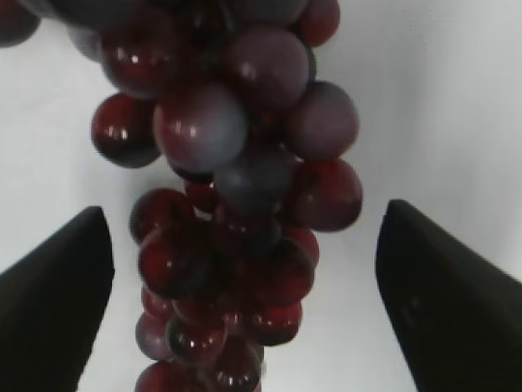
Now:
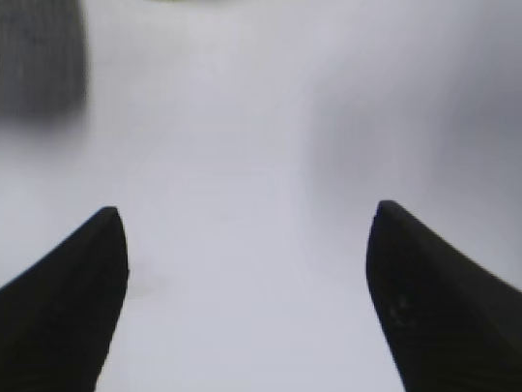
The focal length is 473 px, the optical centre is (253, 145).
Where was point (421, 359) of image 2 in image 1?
on the gripper
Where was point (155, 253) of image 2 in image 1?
out of view
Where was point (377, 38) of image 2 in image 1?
out of view
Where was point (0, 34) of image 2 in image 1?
out of view
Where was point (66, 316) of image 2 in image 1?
on the gripper
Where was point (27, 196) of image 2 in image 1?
out of view
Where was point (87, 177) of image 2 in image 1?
out of view
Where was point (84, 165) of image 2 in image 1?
out of view
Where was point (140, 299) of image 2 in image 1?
out of view
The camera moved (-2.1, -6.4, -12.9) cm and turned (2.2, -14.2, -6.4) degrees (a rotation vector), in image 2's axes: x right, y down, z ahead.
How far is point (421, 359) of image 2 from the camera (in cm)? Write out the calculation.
Same point in image 1: it moves with the camera, so can't triangulate
Depth by eye: about 9.1 cm
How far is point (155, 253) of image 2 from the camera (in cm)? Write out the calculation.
Same point in image 1: out of view, so can't triangulate
Depth by eye: about 29.0 cm
